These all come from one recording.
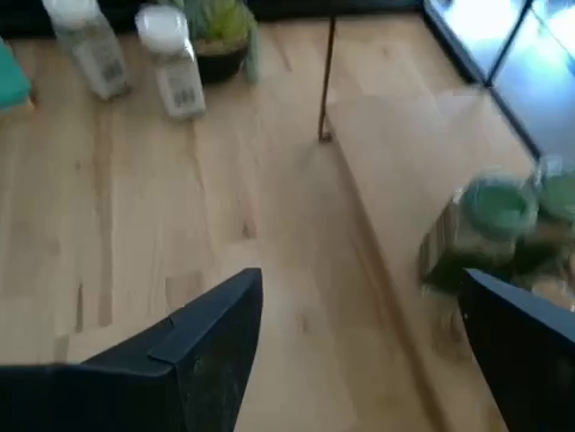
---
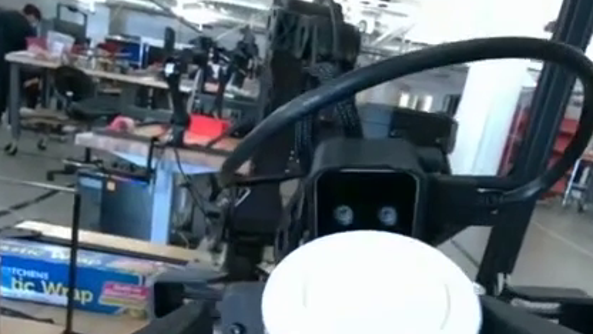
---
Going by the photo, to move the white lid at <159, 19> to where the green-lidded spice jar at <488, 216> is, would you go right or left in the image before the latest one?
right
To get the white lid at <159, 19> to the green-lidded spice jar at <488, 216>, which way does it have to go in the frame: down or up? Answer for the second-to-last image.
down
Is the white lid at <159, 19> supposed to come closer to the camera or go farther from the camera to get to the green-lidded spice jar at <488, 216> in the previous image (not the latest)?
closer
